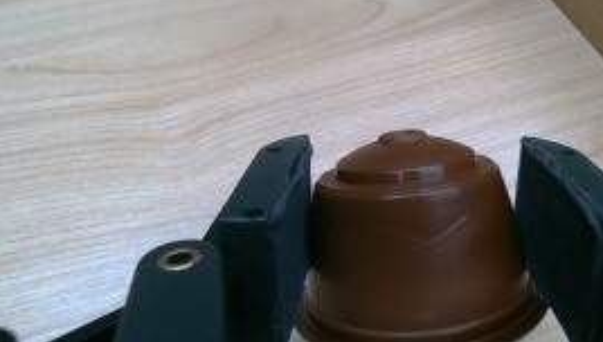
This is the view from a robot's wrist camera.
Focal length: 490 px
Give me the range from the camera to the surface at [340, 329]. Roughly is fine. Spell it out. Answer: Eight centimetres.
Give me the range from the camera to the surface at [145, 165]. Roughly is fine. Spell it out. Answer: Sixteen centimetres.
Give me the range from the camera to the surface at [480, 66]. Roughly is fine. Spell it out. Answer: Eighteen centimetres.
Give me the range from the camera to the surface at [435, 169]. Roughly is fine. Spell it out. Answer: Eight centimetres.
